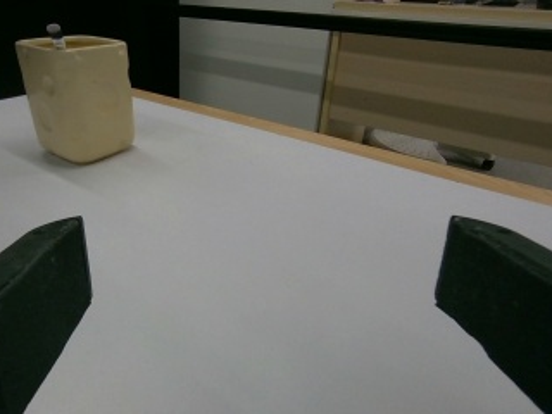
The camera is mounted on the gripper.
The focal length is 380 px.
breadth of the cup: 9.9 centimeters.
